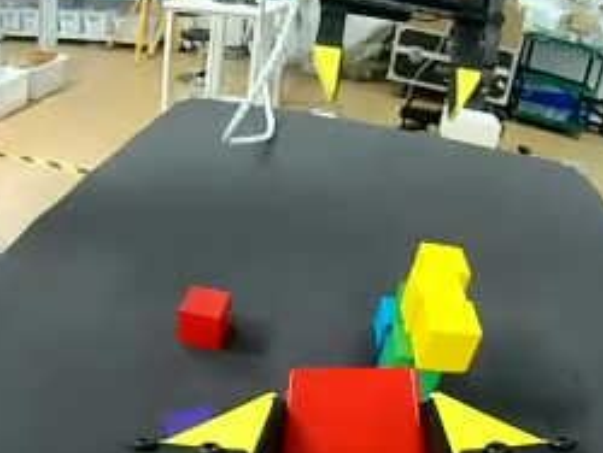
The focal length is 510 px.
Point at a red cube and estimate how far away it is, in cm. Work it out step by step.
Position in the image: (208, 307)
Edges: (205, 287), (205, 348)
Apparent span = 348 − 287 = 61 px
Real span ≈ 4.2 cm
Depth = focal length × real span ÷ apparent span = 510 × 4.2 ÷ 61 = 35.1 cm
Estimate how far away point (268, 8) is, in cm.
231.0
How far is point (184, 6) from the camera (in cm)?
211.8
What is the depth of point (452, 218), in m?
0.579
